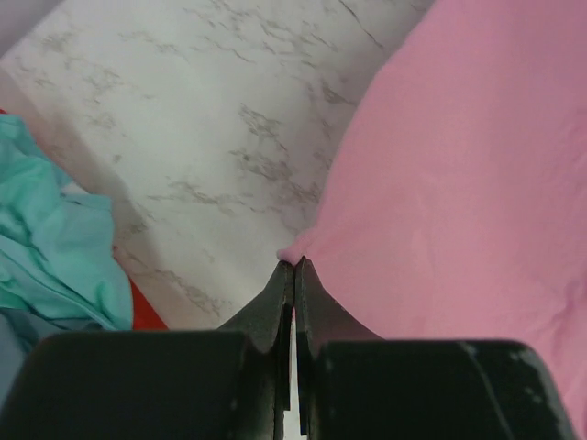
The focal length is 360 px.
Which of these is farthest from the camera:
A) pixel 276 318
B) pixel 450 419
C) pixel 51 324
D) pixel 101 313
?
pixel 51 324

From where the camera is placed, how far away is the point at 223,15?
1.260ft

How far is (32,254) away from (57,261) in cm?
2.5

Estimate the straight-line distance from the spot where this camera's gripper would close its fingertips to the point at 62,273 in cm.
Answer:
25.0

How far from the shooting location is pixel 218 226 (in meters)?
0.393

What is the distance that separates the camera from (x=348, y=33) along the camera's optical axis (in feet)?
1.237

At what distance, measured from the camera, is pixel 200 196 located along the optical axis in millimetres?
393

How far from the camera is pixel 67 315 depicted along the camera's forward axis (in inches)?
14.11

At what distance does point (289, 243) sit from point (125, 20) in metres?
0.304

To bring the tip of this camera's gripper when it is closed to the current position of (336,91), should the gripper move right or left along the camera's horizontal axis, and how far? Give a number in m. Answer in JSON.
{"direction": "right", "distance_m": 0.041}

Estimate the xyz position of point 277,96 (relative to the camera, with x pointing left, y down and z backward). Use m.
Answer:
(0.023, -0.133, -0.384)

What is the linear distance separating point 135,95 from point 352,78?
23.8 centimetres

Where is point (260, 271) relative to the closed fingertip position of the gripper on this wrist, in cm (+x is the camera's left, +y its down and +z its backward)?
(4.1, 3.6, -24.3)

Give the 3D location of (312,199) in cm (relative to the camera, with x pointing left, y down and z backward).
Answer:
(-1.4, -2.3, -38.6)

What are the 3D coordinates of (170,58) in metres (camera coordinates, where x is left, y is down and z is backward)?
(0.140, -0.178, -0.389)

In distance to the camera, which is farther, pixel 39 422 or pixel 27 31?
pixel 27 31

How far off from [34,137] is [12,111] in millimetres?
38

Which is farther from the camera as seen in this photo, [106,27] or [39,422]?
[106,27]

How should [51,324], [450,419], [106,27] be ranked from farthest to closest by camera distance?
[106,27] → [51,324] → [450,419]

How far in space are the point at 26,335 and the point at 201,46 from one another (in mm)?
347

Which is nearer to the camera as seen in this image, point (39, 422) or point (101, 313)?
point (39, 422)

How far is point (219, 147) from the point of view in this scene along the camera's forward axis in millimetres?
390

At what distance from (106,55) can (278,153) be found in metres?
0.220

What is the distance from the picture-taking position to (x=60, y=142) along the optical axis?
0.400m

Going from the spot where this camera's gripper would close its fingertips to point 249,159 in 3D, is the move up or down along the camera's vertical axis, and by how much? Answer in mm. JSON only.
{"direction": "up", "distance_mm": 86}

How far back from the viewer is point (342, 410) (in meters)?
0.031

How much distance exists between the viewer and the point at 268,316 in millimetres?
87
